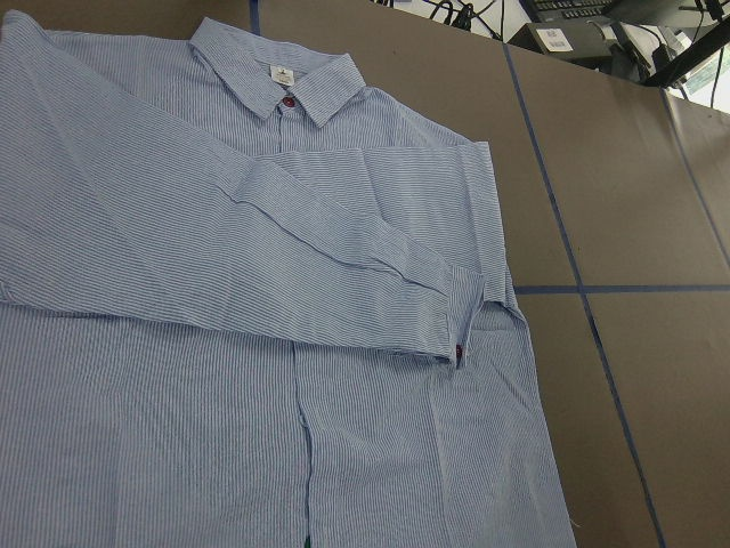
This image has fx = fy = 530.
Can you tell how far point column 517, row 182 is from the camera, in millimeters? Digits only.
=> 700
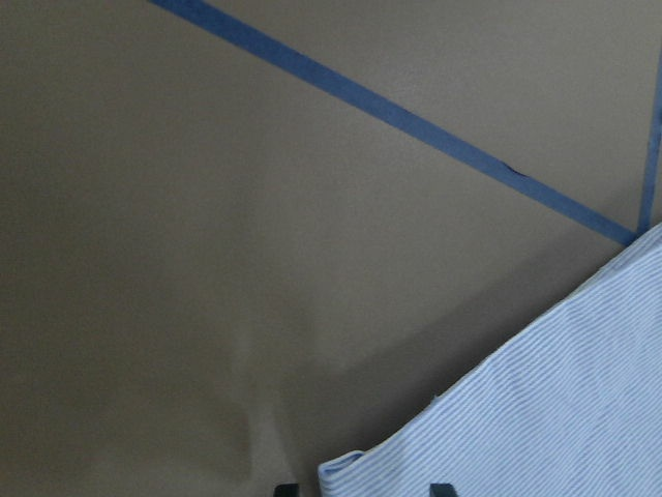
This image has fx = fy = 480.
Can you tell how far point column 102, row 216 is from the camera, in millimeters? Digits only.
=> 153
